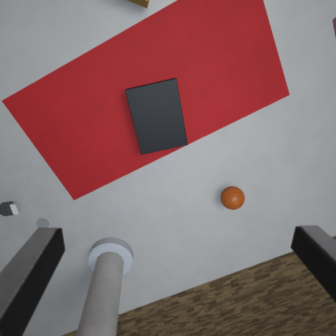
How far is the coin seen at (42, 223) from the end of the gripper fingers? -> 44.7 centimeters
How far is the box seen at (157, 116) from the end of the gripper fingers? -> 29.7 centimeters
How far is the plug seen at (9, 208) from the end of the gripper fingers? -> 44.3 centimeters
